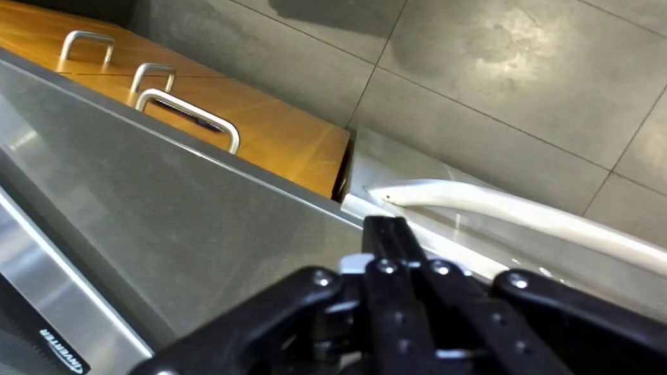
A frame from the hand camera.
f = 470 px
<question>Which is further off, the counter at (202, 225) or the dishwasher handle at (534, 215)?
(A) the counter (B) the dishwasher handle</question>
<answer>(B)</answer>
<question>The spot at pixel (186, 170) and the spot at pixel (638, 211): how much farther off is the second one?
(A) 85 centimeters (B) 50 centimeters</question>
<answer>(A)</answer>
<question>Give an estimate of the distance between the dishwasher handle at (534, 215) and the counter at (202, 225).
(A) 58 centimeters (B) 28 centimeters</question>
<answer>(B)</answer>
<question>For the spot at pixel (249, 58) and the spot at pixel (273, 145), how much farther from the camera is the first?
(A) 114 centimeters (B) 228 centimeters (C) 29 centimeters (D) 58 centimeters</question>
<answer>(D)</answer>
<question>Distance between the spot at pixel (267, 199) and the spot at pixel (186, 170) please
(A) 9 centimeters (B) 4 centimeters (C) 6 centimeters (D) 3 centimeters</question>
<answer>(C)</answer>
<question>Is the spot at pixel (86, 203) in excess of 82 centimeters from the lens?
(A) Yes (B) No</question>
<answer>(B)</answer>
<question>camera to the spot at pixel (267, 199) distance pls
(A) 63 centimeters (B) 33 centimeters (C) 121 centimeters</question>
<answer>(B)</answer>
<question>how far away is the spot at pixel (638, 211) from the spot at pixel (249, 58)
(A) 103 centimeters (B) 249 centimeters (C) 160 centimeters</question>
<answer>(A)</answer>
